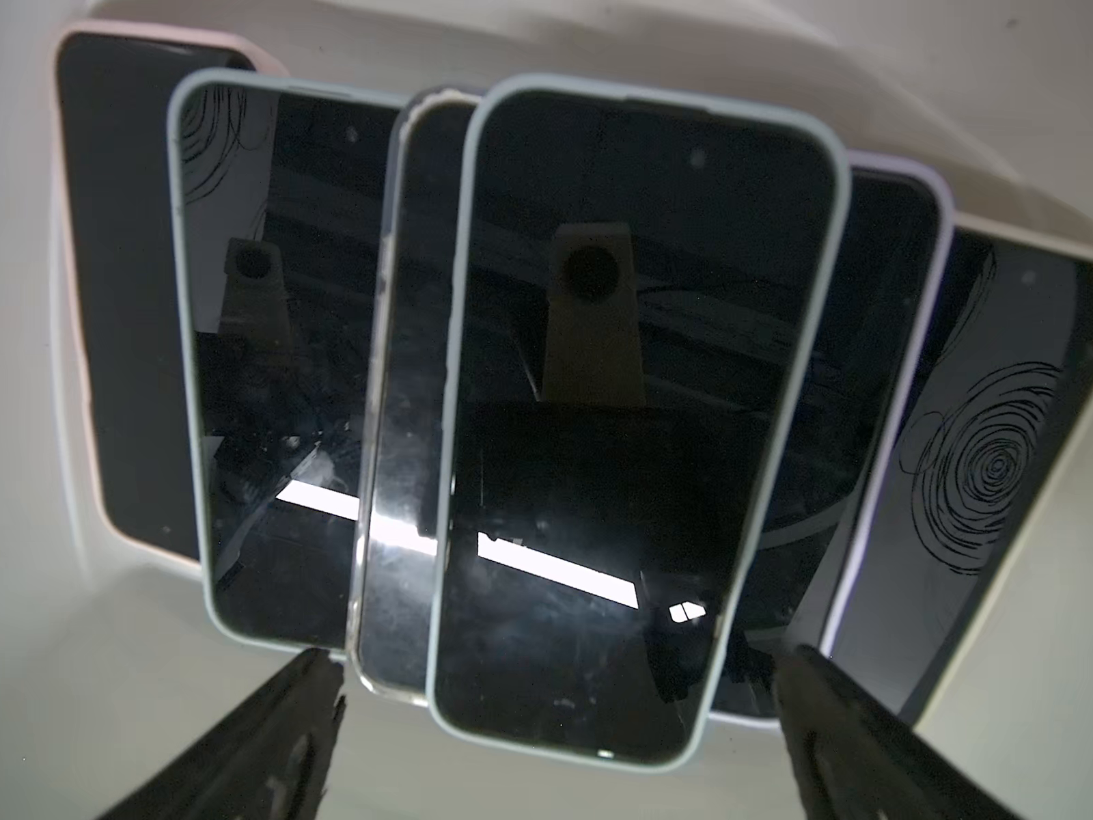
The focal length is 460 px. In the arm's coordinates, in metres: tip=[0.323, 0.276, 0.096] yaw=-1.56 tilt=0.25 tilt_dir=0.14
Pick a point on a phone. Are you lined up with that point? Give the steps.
Phone: at (274, 146)
Where the gripper would land: (566, 590)
Error right in the picture ≈ -0.071 m
Error up in the picture ≈ 0.103 m
Picture right, in the arm's axes = (cos(yaw), sin(yaw)) = (cos(-1.56), sin(-1.56)) = (0.011, -1.000)
Picture up, in the arm's axes = (-sin(yaw), cos(yaw)) = (1.000, 0.011)
Move = error right * picture right + error up * picture up = -0.071 * (0.011, -1.000) + 0.103 * (1.000, 0.011) = (0.102, 0.072) m
Goal = tip + move = (0.323, 0.276) + (0.102, 0.072) = (0.425, 0.348) m
Length of the move = sqrt(0.102^2 + 0.072^2) = 0.125 m
Lined up (within 0.02 m)? 0.125 >= 0.02, so no
